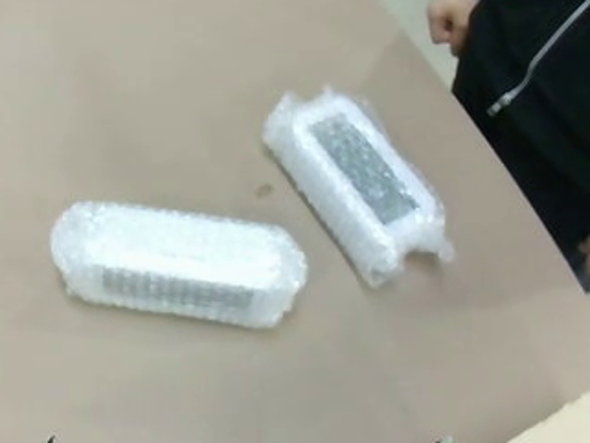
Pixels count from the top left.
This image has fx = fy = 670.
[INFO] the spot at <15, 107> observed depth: 22.6 inches.
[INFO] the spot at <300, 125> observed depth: 21.9 inches.
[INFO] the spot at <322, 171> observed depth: 21.3 inches.
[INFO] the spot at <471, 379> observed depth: 20.8 inches.
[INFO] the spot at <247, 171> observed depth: 23.0 inches.
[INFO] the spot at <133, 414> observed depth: 18.1 inches.
